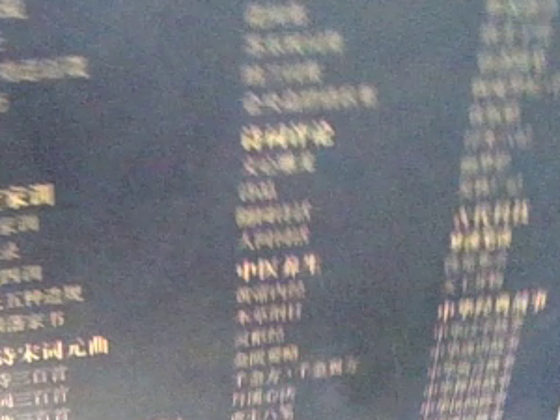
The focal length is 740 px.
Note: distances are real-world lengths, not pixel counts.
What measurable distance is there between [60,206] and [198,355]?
29mm

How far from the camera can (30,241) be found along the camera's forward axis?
0.086 meters

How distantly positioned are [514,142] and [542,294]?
0.085 feet

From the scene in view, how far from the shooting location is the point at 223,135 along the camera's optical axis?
3.65 inches

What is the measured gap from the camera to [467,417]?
12.4 cm

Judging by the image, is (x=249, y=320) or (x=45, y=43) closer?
(x=45, y=43)

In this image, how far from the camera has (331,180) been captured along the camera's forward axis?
0.325 ft

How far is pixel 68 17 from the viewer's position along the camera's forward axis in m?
0.080

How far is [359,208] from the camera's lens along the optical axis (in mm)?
102

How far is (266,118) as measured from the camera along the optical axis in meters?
0.093

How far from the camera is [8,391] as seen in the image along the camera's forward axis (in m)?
0.092

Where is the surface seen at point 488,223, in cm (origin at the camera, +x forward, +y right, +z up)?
(11.1, 2.9, -0.2)

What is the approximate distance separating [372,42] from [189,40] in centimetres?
2.4

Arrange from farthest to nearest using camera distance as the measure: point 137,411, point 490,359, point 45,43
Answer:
point 490,359, point 137,411, point 45,43

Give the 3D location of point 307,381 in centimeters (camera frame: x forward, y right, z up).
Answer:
(10.9, 0.4, -2.5)

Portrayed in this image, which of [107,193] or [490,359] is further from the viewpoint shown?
[490,359]

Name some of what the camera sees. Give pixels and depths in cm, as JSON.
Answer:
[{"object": "dark blue book", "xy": [154, 131], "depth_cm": 8.9}]
